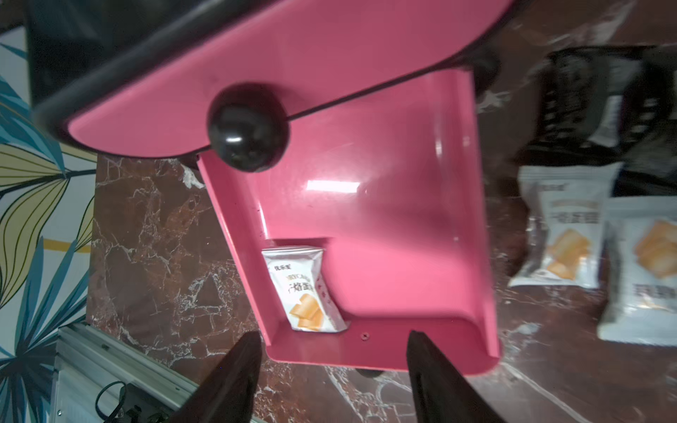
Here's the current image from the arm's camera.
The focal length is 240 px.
Determine the vector, in centimetres, from the camera's origin to the black knob, with components along x right, y down, z forward.
[-2.9, -2.6, 8.2]
Give the white packet's coordinates in the camera frame, in centimetres, with axes x right, y down, z forward.
[-2.1, 6.0, 18.9]
